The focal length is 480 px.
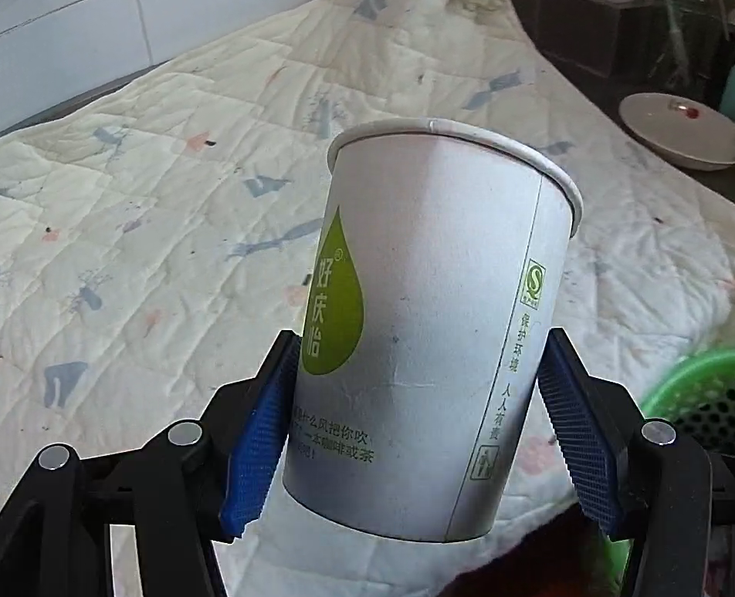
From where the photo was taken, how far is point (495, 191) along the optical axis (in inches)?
3.53

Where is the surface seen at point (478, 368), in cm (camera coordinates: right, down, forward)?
(2.1, 1.4, 9.1)

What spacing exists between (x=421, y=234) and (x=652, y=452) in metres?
0.059

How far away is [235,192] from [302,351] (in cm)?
39.9

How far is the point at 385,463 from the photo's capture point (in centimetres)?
9.0

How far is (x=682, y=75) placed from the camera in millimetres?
572

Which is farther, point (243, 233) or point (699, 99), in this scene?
point (699, 99)

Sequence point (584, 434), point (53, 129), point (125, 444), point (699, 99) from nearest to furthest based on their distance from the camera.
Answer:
point (584, 434) < point (125, 444) < point (53, 129) < point (699, 99)

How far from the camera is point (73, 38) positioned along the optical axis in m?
0.394

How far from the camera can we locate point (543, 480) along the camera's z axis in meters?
0.259

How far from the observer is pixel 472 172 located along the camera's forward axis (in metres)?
0.089

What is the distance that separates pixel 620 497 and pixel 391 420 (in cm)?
4.4

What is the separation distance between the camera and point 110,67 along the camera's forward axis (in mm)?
441

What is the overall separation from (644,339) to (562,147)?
0.841 feet

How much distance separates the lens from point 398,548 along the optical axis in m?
0.239

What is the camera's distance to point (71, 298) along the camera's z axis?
0.380 metres

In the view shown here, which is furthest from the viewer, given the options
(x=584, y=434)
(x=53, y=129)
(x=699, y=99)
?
(x=699, y=99)

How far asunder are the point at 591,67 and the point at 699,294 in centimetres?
50.6

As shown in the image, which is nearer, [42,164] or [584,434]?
[584,434]

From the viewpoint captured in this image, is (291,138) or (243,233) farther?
(291,138)

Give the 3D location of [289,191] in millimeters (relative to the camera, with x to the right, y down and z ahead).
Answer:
(-79, -104, 462)

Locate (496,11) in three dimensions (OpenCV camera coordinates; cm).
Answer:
(15.8, -35.8, 50.4)

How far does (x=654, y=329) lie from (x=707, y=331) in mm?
69
